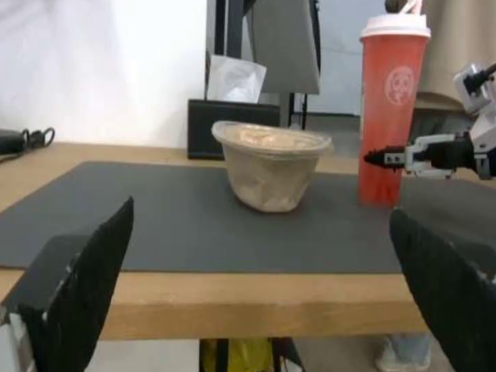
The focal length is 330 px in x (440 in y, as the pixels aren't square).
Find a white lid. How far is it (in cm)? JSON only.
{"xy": [410, 24], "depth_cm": 41.2}
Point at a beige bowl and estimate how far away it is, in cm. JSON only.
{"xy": [270, 161], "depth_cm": 35.2}
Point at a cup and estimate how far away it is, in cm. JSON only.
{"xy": [393, 38], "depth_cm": 41.7}
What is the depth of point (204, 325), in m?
0.238
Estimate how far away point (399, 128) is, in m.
0.443
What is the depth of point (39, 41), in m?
0.777
